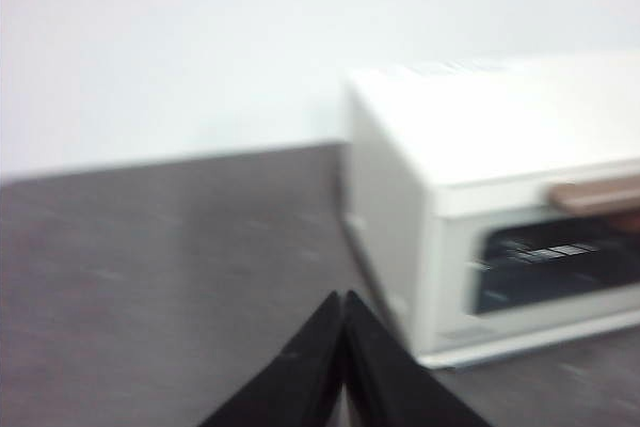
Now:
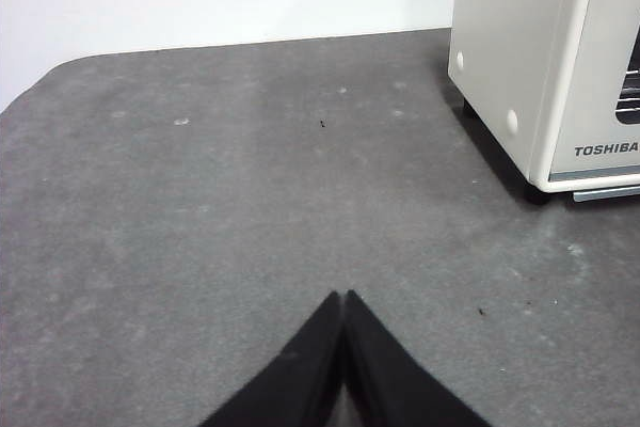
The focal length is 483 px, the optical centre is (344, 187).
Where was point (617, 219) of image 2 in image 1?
[480, 375]
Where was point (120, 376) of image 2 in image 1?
out of view
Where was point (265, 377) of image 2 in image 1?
on the gripper
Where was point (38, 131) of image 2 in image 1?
out of view
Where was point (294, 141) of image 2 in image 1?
[216, 298]
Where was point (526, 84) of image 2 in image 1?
[403, 283]
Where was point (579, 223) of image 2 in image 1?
[453, 382]
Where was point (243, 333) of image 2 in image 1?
out of view
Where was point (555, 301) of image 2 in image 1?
out of view
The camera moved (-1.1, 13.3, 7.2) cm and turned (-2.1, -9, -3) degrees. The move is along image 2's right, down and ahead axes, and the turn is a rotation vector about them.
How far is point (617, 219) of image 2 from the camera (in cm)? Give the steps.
Match in image 1: (480, 375)
Lens distortion: small
Corrected for the turn = (480, 375) rotated by (2.1, 9, 3) degrees = (553, 374)
Shift in y = 374 - 219 = 155 px
Pixels from centre = 374 - 187 = 187 px
Depth = (focal length * move down - pixels from centre * move ahead) / shift = (483 * 13.3 - 187 * 7.2) / 155 = (6423.9 - 1346.4) / 155 = 5077.5 / 155 = 32.8 cm
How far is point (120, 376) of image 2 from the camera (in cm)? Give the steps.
Match in image 1: out of view, so can't triangulate
Depth by eye ~ 24.6 cm
